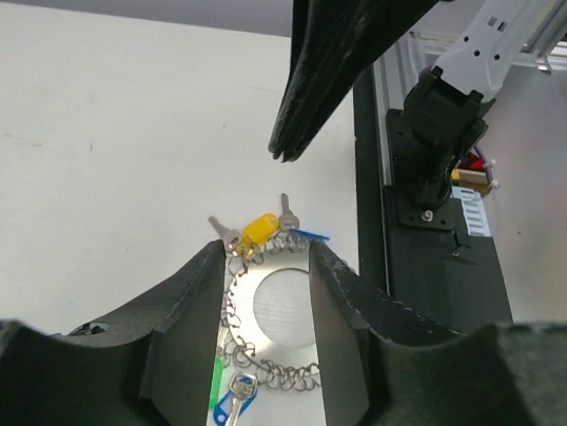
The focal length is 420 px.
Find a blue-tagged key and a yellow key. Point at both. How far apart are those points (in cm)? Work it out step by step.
Blue-tagged key: at (229, 407), depth ~ 37.4 cm
Yellow key: at (257, 233), depth ~ 47.2 cm
Offset in the image plane ~ 15.3 cm
Depth offset = 47.2 - 37.4 = 9.8 cm
Total distance = sqrt(offset in the image plane**2 + depth offset**2) = sqrt(15.3**2 + 9.8**2) = 18.2 cm
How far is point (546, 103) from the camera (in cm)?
64.9
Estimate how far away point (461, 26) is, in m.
0.713
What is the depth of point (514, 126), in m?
0.615
